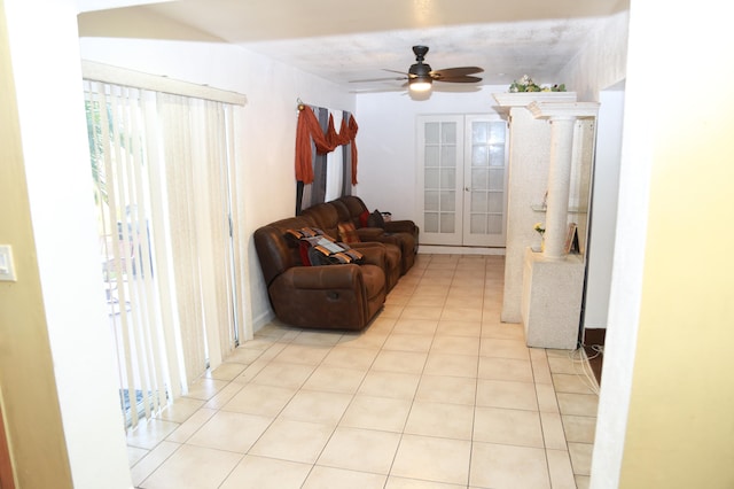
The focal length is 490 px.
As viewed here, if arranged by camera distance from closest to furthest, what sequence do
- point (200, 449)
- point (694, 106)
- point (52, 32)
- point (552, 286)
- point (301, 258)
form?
point (694, 106)
point (52, 32)
point (200, 449)
point (552, 286)
point (301, 258)

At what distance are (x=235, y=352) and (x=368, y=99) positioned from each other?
484 cm

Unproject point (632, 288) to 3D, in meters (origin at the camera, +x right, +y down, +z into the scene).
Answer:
(0.82, 0.14, 1.52)

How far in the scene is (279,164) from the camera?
4926mm

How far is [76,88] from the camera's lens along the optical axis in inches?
77.5

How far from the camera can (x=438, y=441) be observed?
109 inches

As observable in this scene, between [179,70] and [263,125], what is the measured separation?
1.22m

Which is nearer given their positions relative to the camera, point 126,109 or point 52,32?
point 52,32

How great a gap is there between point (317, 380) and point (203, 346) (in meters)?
0.88

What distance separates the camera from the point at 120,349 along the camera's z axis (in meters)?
2.94

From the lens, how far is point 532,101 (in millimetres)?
4070

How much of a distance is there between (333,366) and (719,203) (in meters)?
2.86

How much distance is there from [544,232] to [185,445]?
10.3 ft

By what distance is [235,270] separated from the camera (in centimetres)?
404

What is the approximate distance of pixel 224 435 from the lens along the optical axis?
289cm

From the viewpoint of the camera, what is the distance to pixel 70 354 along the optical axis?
200 centimetres

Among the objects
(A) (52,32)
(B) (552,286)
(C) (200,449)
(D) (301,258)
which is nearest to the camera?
(A) (52,32)

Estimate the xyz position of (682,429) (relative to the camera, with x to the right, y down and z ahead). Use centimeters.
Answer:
(100, 59, 156)

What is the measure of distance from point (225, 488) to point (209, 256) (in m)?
1.70

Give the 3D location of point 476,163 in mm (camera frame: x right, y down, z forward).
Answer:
(1637, -1209, 7355)

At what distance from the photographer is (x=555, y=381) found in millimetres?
3451

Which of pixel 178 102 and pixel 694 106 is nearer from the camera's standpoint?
pixel 694 106

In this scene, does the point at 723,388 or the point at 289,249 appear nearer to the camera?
the point at 723,388
